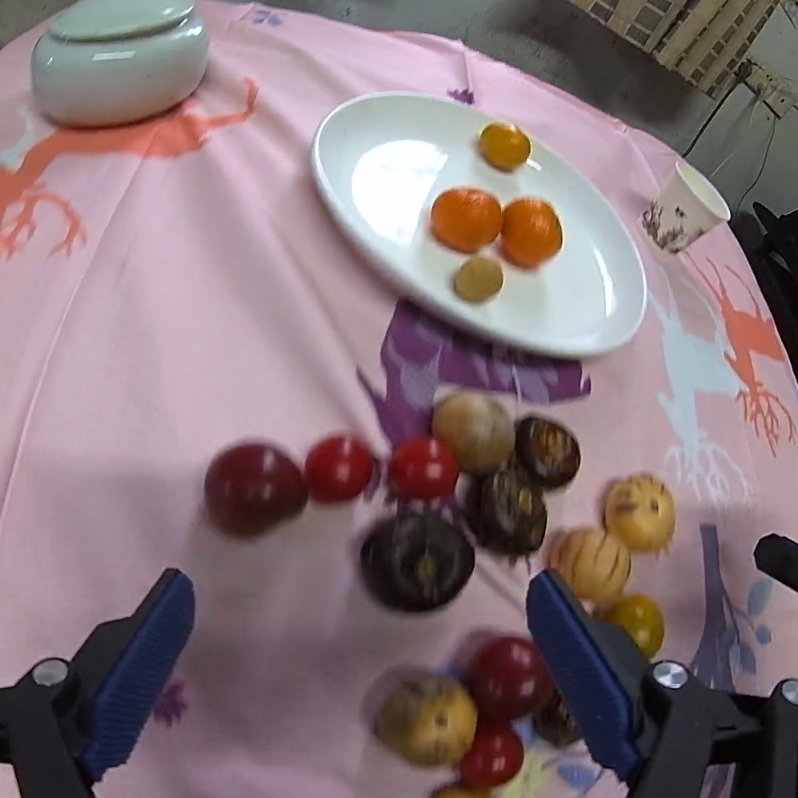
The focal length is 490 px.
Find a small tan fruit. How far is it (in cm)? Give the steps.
Position in the image: (479, 279)
Edges: (455, 272), (501, 289)
Size in pixels = sqrt((501 - 455)^2 + (289 - 272)^2) = 49 px
Real size: about 2.8 cm
Distance = focal length * real size / size in pixels = 490 * 2.8 / 49 = 28.0 cm
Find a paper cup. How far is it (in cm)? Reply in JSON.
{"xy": [683, 210], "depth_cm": 33.9}
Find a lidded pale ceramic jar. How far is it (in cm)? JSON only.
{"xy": [119, 54], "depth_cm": 21.7}
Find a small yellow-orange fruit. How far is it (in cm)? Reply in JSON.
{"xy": [505, 146], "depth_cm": 32.7}
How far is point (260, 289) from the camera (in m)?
0.243
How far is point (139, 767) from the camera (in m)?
0.150
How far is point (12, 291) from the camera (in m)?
0.202
